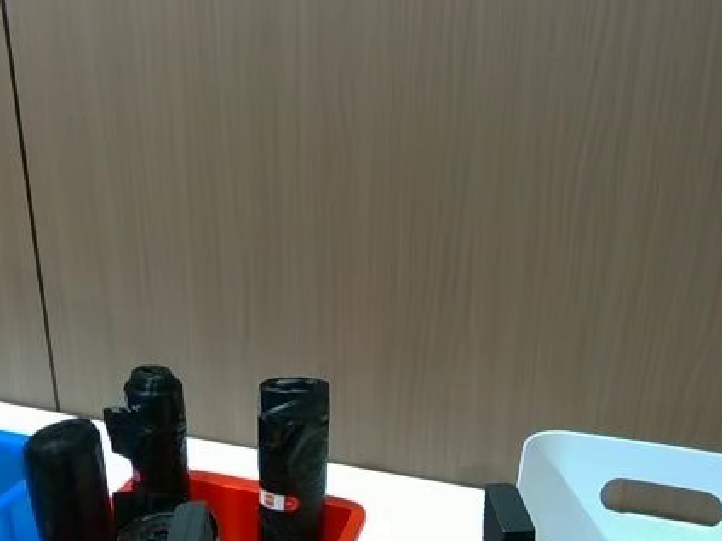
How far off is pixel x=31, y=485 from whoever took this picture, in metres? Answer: Its depth is about 0.345 m.
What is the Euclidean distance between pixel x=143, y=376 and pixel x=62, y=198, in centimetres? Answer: Around 29.8 cm.
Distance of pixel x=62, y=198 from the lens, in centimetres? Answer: 65.4 cm.
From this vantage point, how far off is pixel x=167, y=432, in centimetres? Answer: Somewhere near 43.8 cm.
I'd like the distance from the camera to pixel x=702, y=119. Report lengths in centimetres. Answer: Estimated at 48.8 cm.
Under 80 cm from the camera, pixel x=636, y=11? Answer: Yes.
